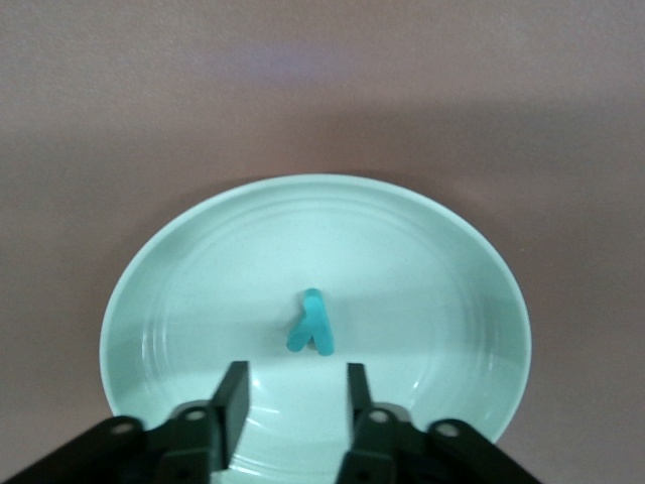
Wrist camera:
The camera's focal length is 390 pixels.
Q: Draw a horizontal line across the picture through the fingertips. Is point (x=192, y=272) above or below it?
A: above
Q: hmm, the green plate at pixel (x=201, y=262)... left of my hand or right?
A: left
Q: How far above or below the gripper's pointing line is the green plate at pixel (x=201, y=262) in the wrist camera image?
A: 0.049 meters up
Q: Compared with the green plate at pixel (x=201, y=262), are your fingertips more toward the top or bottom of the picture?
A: bottom
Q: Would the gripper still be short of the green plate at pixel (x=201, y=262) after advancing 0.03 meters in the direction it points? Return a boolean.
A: false
